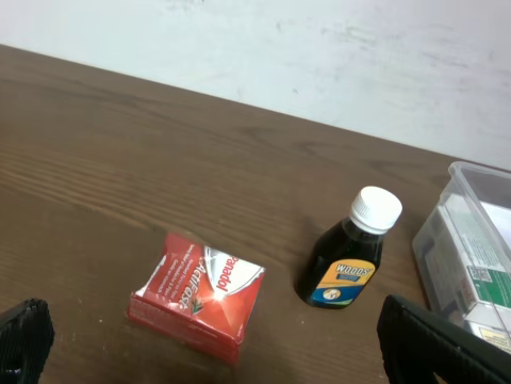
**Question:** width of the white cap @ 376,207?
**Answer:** 1.2 inches

